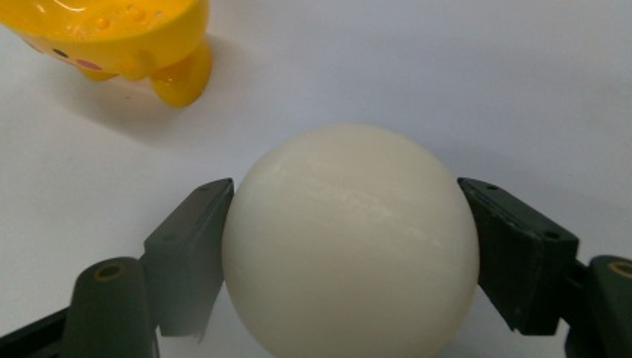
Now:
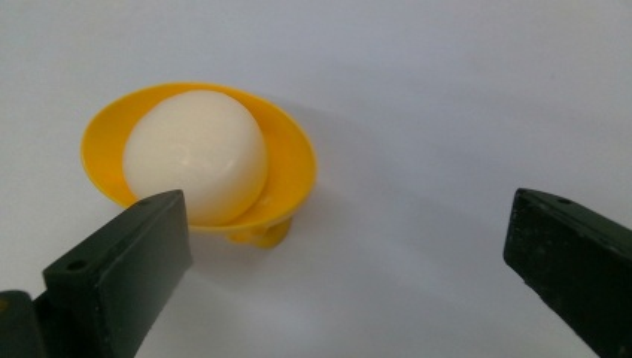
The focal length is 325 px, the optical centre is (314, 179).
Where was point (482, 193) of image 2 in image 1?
[403, 42]
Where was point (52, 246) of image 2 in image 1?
out of view
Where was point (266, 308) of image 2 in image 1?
[178, 158]
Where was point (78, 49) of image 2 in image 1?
out of view
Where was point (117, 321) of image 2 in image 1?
on the gripper
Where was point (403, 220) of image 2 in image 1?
[320, 71]
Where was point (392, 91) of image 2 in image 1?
out of view
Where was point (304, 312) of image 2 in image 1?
[215, 159]
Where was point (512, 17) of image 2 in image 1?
out of view
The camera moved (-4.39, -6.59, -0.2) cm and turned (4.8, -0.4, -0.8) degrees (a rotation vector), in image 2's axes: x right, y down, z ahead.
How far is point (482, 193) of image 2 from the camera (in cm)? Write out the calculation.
Same point in image 1: (403, 42)
Lens distortion: small
With the camera's turn undone = (403, 42) rotated by (-4.8, 0.4, 0.8) degrees = (404, 74)
Shift in y = 74 - 193 = -119 px
Pixels from centre = 74 - 179 = -105 px
Depth = (focal length * move down - pixels from centre * move ahead) / shift = (325 * (-6.59) - (-105) * (-0.2)) / (-119) = (-2141.75 - 21) / (-119) = -2162.75 / (-119) = 18.2 cm
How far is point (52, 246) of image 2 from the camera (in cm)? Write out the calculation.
Same point in image 1: out of view, so can't triangulate
Estimated depth: about 20.6 cm
